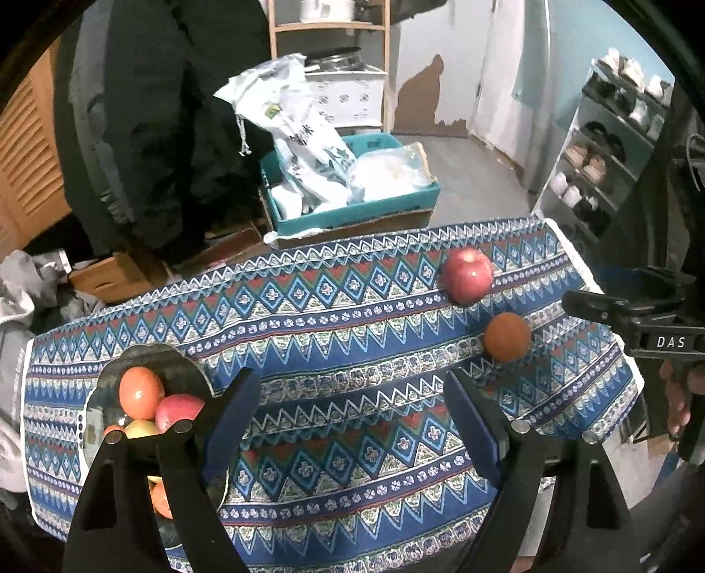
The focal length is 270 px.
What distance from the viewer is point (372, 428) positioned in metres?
0.262

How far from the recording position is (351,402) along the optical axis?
27.7 cm

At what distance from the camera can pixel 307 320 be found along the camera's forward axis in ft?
1.059

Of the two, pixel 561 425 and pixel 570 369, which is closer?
pixel 561 425

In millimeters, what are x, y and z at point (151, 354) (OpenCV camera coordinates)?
(-242, 70, 258)

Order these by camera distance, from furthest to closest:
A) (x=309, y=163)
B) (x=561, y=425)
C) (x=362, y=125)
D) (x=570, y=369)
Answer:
(x=362, y=125) > (x=309, y=163) > (x=570, y=369) > (x=561, y=425)

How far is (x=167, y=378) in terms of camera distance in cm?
27.4

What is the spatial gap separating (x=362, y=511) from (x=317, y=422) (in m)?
0.106

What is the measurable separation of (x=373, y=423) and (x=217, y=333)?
218 mm

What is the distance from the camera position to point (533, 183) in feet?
3.796

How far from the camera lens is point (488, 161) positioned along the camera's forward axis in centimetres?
136.9

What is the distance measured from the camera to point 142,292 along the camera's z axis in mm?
712

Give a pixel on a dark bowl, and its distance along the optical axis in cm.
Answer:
(176,366), 26.1 cm

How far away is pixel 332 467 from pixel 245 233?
67.4 centimetres

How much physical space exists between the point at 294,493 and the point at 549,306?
0.445m

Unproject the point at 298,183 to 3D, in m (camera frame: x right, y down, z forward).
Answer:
(-0.107, -0.231, 0.507)

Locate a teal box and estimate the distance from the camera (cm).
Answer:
(353, 212), 49.0 cm

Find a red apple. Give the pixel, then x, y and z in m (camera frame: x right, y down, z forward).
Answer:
[467,276], at (0.146, -0.027, 0.316)

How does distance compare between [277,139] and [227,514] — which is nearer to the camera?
[227,514]

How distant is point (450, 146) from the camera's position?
143.1cm
